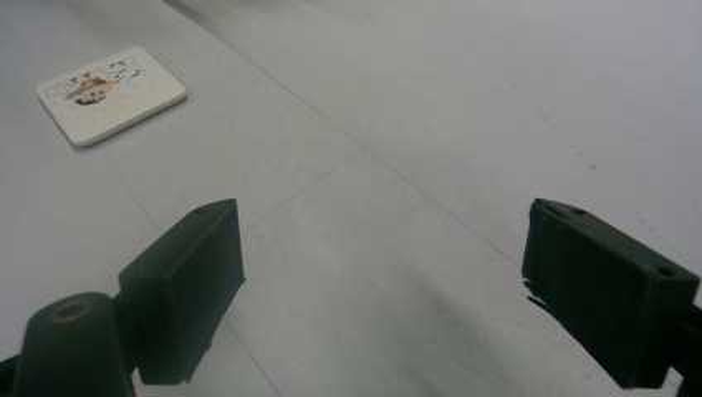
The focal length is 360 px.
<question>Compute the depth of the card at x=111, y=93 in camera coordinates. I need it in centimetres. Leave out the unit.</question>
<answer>18.3</answer>
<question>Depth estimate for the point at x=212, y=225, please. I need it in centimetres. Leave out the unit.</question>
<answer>7.9</answer>
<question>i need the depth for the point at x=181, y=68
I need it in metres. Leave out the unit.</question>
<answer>0.204</answer>
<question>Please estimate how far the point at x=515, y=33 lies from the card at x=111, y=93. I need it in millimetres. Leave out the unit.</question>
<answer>240</answer>
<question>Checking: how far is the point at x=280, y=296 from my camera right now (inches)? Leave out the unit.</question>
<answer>5.1</answer>
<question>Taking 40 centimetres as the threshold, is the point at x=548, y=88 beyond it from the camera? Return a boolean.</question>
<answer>false</answer>
